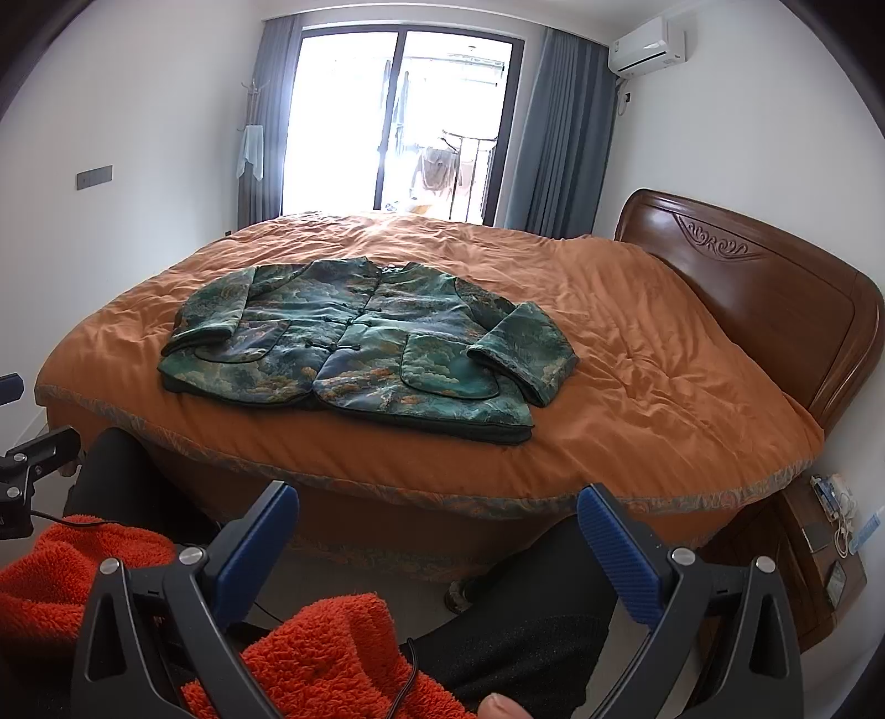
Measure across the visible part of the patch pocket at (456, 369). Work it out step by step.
True size ≈ 15.6 cm
Endpoints: (402, 357), (495, 378)
Apparent size = √((495 - 402)² + (378 - 357)²) = 95 px
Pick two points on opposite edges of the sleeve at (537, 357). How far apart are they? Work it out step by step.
True size ≈ 17.6 cm
Endpoints: (495, 325), (565, 378)
Apparent size = √((565 - 495)² + (378 - 325)²) = 88 px
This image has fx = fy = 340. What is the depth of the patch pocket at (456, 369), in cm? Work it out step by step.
Distance = focal length × true size / apparent size = 340 × 15.6 / 95 = 55.8 cm
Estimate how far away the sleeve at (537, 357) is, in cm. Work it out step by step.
Distance = focal length × true size / apparent size = 340 × 17.6 / 88 = 68.0 cm
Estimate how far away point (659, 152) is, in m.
1.85
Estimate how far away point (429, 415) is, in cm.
45.9
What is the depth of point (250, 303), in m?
0.65
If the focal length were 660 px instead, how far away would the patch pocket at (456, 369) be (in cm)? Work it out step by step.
Distance = focal length × true size / apparent size = 660 × 15.6 / 95 = 108.4 cm
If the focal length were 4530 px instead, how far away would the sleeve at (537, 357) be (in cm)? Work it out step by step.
Distance = focal length × true size / apparent size = 4530 × 17.6 / 88 = 906.0 cm
